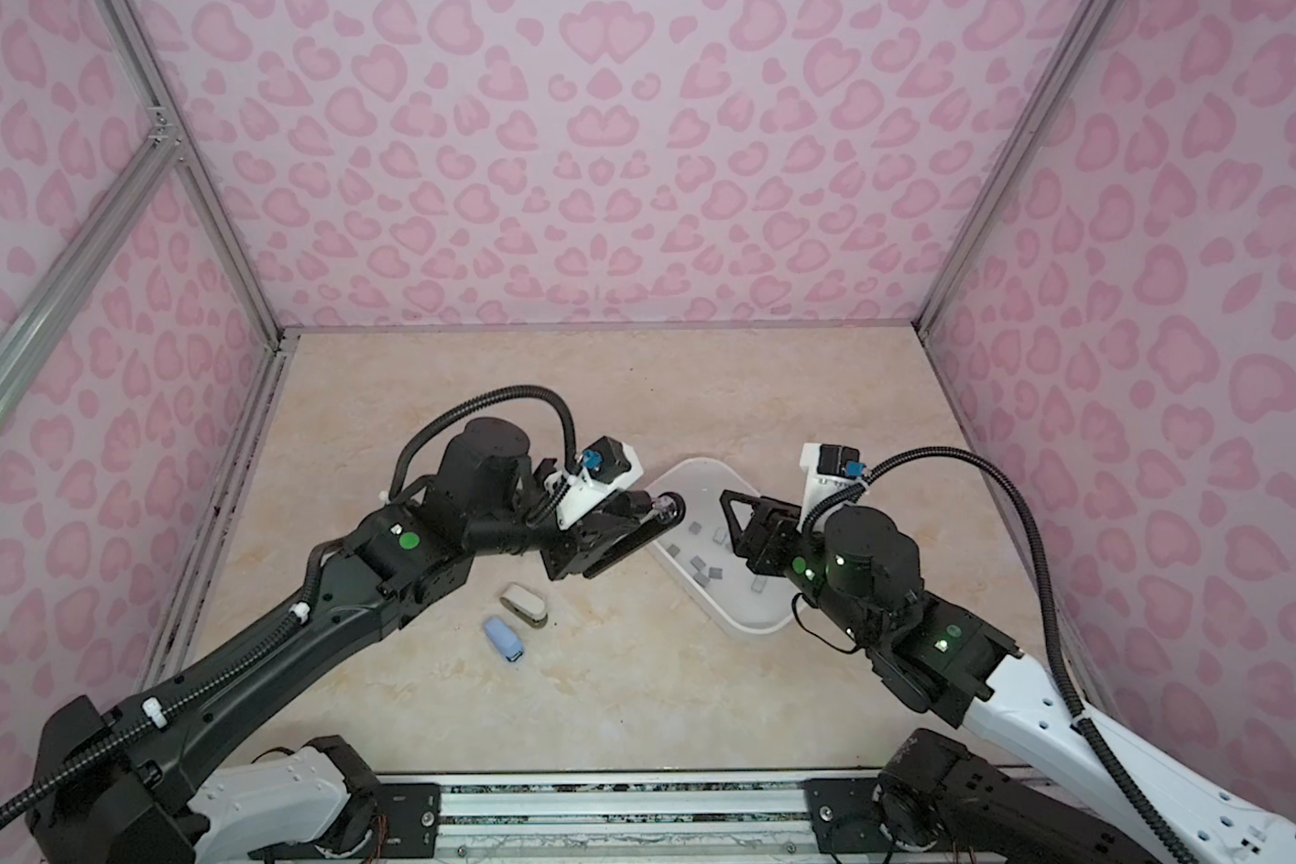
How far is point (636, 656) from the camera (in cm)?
86.7
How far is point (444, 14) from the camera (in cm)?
87.3
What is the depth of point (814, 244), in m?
1.140
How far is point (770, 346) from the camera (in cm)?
121.2
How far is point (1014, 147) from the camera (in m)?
0.982
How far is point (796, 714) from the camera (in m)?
0.822
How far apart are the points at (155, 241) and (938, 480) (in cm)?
118.2
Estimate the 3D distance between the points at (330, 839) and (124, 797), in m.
0.330
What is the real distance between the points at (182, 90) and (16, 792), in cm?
85.4
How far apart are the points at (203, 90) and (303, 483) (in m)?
0.570
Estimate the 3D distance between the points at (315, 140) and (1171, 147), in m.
1.073
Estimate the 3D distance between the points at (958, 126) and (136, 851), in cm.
118.6
